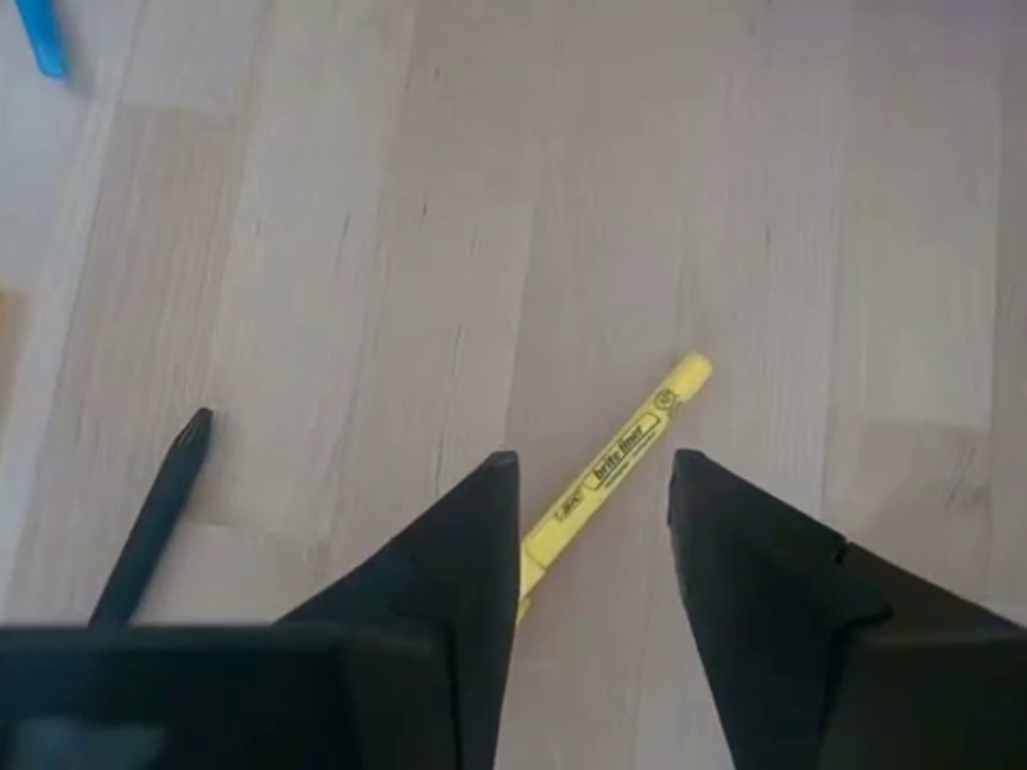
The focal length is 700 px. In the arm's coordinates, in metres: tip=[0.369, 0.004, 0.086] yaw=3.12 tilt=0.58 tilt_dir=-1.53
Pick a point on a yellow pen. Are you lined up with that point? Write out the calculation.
Yellow pen: pixel (608, 465)
Spot straight below the gripper: (582, 518)
Error right in the picture ~ 0.008 m
Error up in the picture ~ 0.015 m
Picture right, in the arm's axes = (cos(yaw), sin(yaw)) = (cos(3.12), sin(3.12)) = (-1.000, 0.022)
Picture up, in the arm's axes = (-sin(yaw), cos(yaw)) = (-0.022, -1.000)
Move = error right * picture right + error up * picture up = 0.008 * (-1.000, 0.022) + 0.015 * (-0.022, -1.000) = (-0.008, -0.015) m
Goal = tip + move = (0.369, 0.004) + (-0.008, -0.015) = (0.361, -0.011) m
Length of the move = sqrt((-0.008)**2 + (-0.015)**2) = 0.017 m
Lined up (within 0.02 m)? 0.017 < 0.02, so yes
